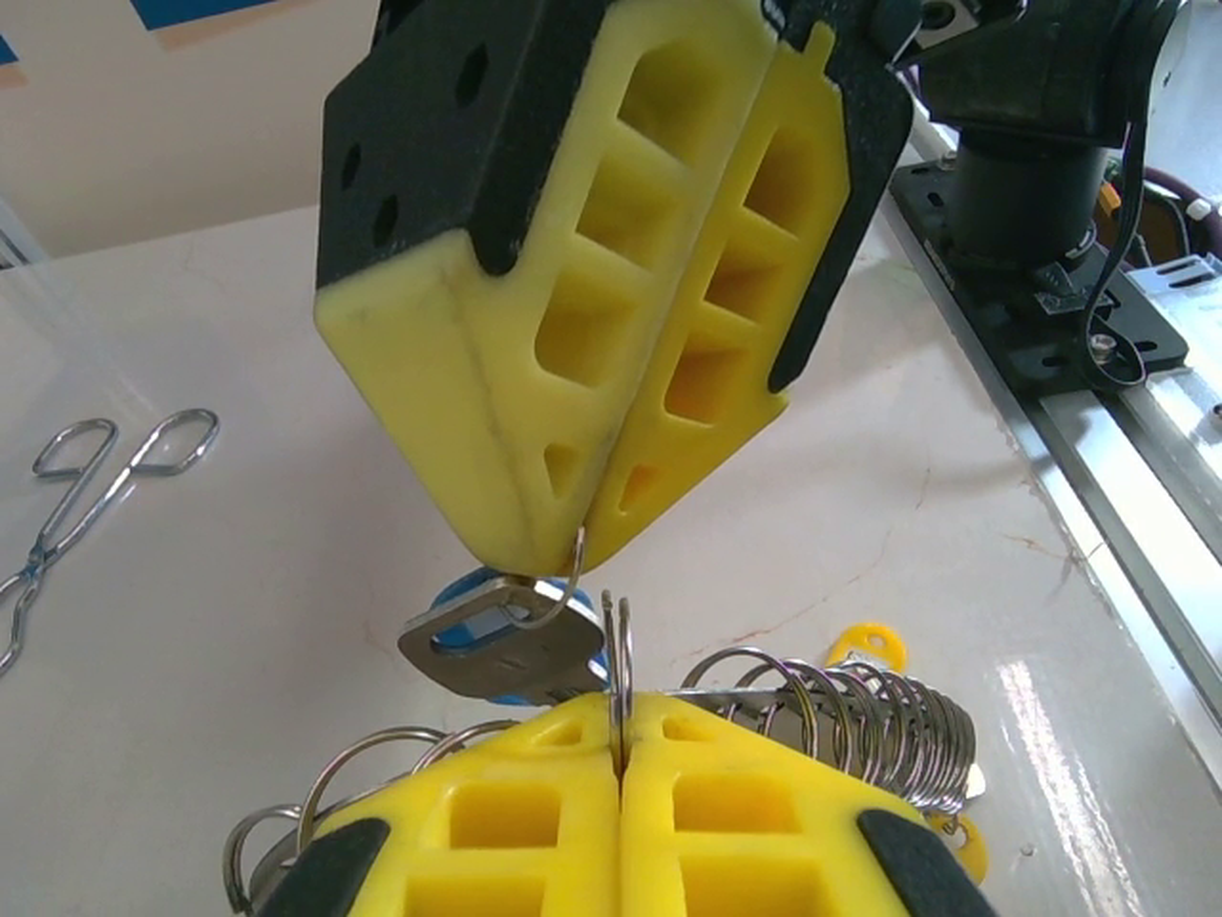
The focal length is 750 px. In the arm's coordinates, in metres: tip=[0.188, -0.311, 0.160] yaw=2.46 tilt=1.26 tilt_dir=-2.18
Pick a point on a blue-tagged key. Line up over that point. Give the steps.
Blue-tagged key: at (487, 640)
Spot straight below the gripper: below the image
Error right in the image ≈ -0.015 m
Error up in the image ≈ 0.009 m
Image right, in the arm's axes = (cos(yaw), sin(yaw)) = (cos(2.46), sin(2.46)) = (-0.777, 0.630)
Image up, in the arm's axes = (-sin(yaw), cos(yaw)) = (-0.630, -0.777)
Move = error right × image right + error up × image up = -0.015 × (-0.777, 0.630) + 0.009 × (-0.630, -0.777) = (0.006, -0.016) m
Target = tip + move = (0.188, -0.311) + (0.006, -0.016) = (0.194, -0.327) m
Length of the move = √(0.006² + (-0.016)²) = 0.017 m
Already lined up (within 0.02 m)? 0.017 < 0.02, so yes
